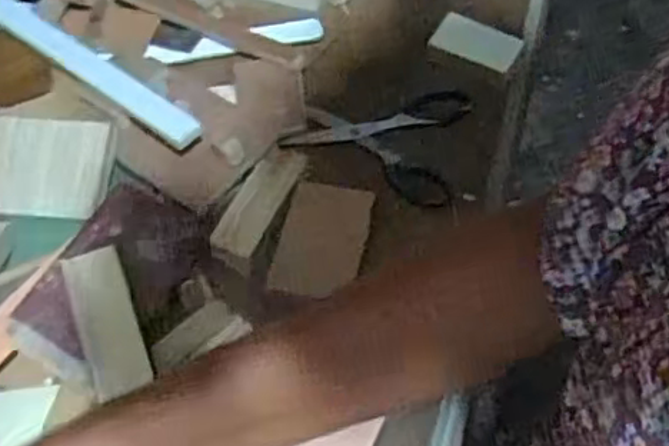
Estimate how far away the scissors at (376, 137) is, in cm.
56.4
